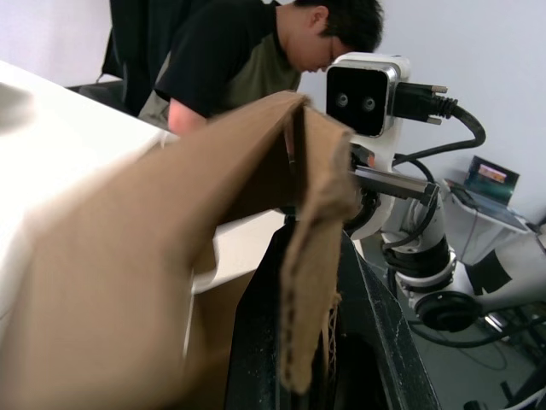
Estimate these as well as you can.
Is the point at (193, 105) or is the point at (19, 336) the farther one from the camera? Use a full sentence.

Of the point at (193, 105) and the point at (19, 336), the one with the larger depth is the point at (193, 105).

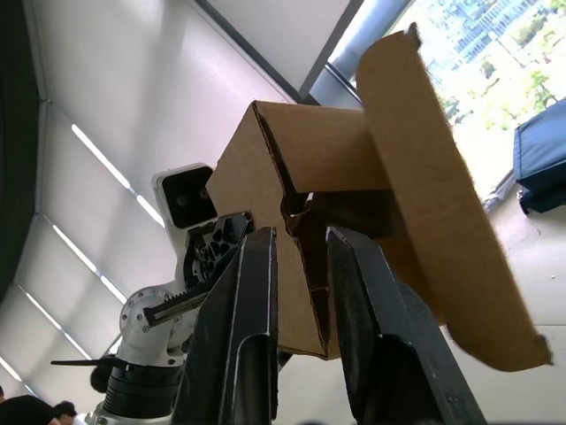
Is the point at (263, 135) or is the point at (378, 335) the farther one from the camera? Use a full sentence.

Of the point at (263, 135) and the point at (378, 335), the one with the larger depth is the point at (263, 135).

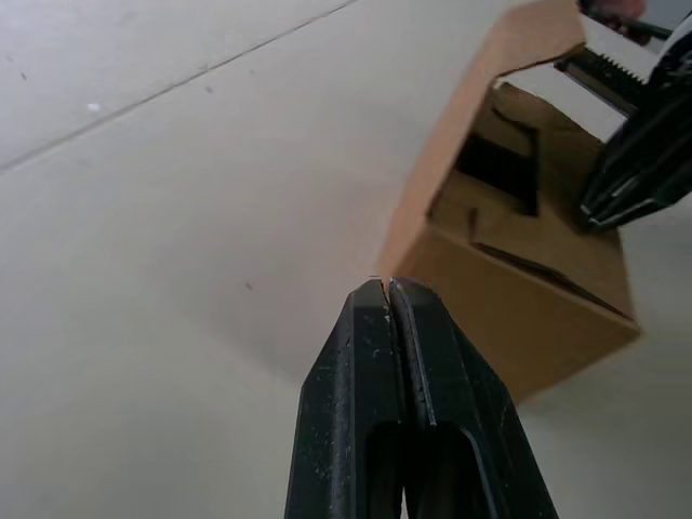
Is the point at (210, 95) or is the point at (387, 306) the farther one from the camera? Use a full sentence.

Of the point at (210, 95) and the point at (387, 306), the one with the larger depth is the point at (210, 95).

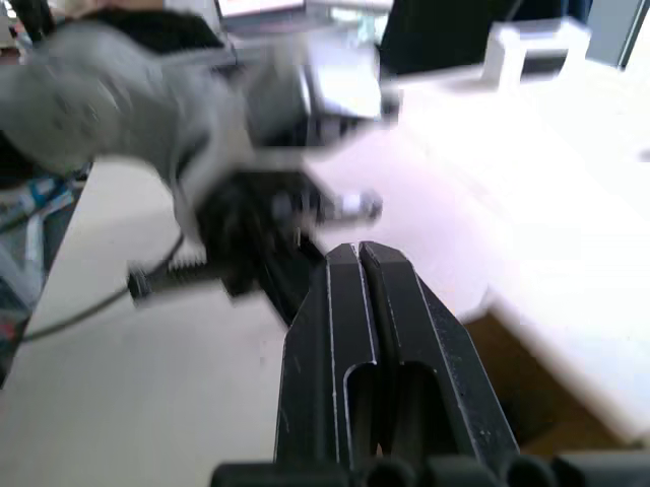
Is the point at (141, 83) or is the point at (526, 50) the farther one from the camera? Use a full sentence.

Of the point at (141, 83) and the point at (526, 50), the one with the larger depth is the point at (526, 50).

